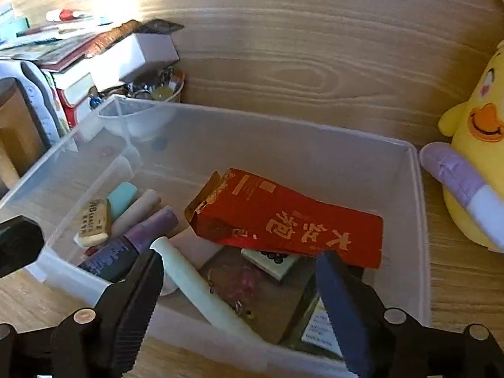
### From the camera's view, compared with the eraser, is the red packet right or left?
right

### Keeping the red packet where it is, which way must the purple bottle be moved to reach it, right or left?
right

